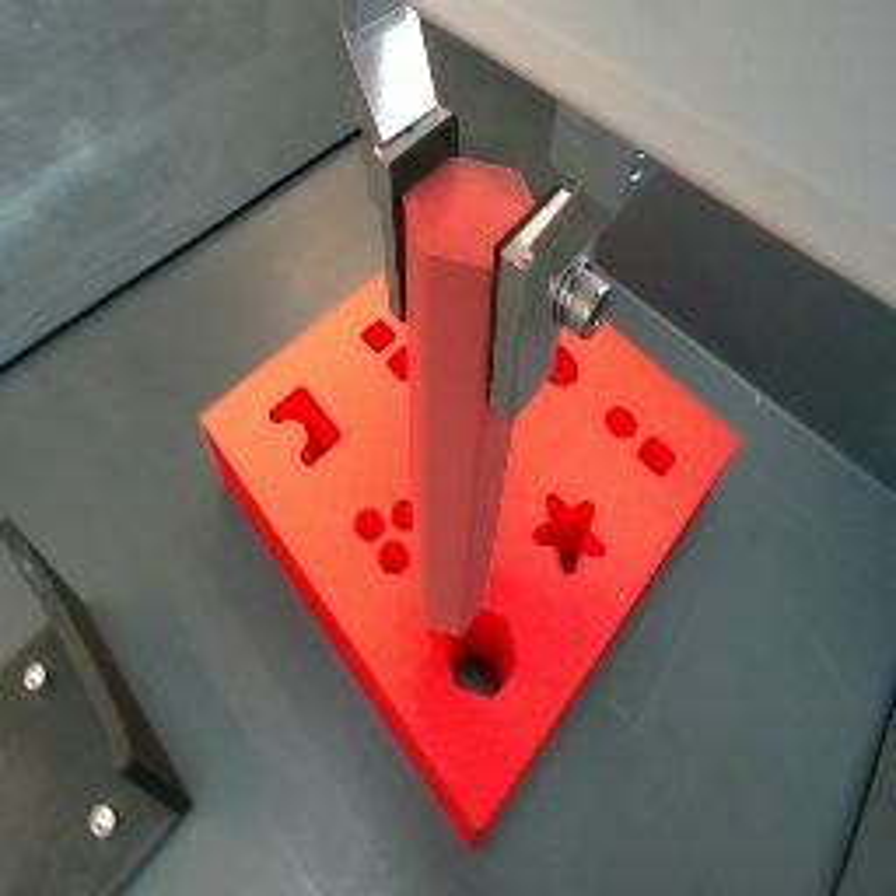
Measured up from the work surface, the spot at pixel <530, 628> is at 4.9 cm.
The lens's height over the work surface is 30.2 cm.
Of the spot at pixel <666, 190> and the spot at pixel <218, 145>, the spot at pixel <218, 145> is lower.
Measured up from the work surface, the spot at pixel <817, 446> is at 0.0 cm.
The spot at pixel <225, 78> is 5.8 cm above the work surface.
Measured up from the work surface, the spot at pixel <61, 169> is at 5.6 cm.
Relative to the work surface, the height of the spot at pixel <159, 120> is 5.5 cm.
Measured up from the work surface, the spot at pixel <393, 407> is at 4.9 cm.
